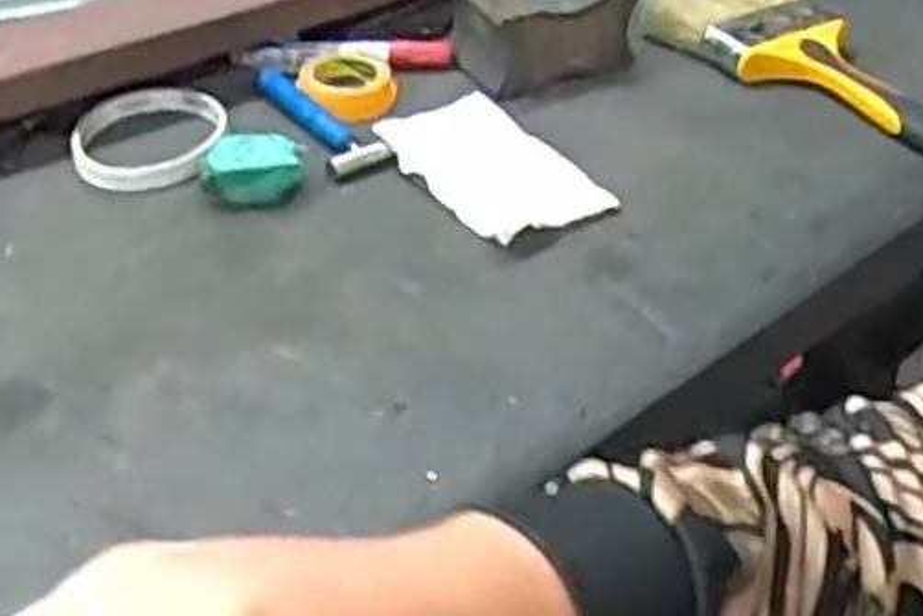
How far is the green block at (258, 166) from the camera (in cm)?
59.7
